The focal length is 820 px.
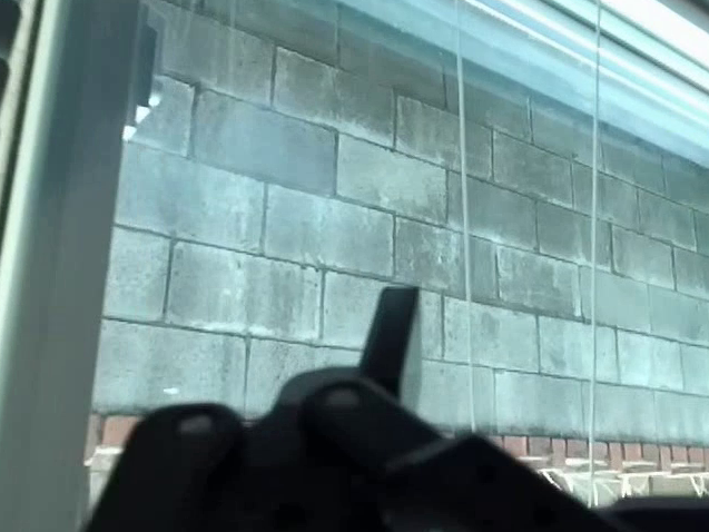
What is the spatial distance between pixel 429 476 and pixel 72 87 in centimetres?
27.0

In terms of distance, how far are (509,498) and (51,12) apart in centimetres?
29.2

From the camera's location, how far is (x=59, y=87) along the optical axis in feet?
1.04

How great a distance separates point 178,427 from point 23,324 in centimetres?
20.2

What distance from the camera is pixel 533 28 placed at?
61.9cm

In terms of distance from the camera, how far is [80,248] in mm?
308

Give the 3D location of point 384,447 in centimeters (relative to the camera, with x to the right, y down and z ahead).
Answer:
(0.4, 2.3, 10.4)

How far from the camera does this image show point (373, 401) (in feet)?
0.38

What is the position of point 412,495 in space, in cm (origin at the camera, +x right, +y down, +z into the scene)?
(0.7, 2.5, 9.1)

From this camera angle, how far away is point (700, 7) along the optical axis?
0.62 meters

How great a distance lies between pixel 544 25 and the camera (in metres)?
0.61

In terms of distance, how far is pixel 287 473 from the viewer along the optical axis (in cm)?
11.6

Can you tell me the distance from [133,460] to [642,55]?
659mm

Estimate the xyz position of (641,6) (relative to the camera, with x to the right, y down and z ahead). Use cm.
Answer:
(22.5, -20.5, 61.0)

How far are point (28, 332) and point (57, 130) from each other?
74 millimetres

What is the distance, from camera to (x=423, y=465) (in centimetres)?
9.4

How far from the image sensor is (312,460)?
0.376ft
